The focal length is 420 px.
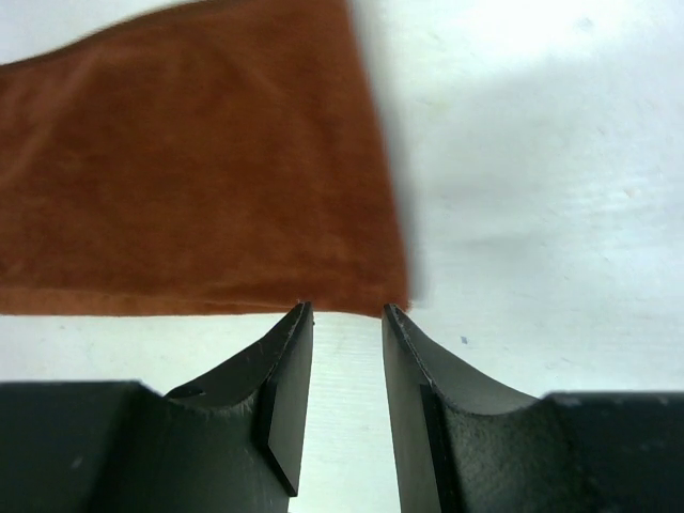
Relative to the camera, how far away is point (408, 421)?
84 mm

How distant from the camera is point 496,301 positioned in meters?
0.205

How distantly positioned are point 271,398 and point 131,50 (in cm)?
20.6

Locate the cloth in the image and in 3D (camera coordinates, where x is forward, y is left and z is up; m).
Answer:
(192, 171), at (0.223, 0.084, 0.049)

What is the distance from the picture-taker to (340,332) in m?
0.244

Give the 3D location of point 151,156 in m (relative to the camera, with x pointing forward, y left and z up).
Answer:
(0.228, 0.109, 0.058)

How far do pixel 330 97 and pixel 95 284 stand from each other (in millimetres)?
212

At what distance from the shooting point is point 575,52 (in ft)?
0.509

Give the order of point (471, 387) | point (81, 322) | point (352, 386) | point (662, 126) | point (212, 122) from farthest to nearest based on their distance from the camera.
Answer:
point (81, 322) → point (352, 386) → point (212, 122) → point (662, 126) → point (471, 387)

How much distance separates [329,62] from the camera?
17.5cm

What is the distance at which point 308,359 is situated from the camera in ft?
0.432

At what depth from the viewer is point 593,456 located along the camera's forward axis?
0.030 metres

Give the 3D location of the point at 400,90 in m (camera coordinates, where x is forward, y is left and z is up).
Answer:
(0.181, -0.021, 0.075)

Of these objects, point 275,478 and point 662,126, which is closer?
point 275,478

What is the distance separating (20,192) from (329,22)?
24.0 cm

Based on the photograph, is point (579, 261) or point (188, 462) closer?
point (188, 462)

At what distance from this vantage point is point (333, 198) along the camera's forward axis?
0.203 metres

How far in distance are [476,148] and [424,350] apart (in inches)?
4.45
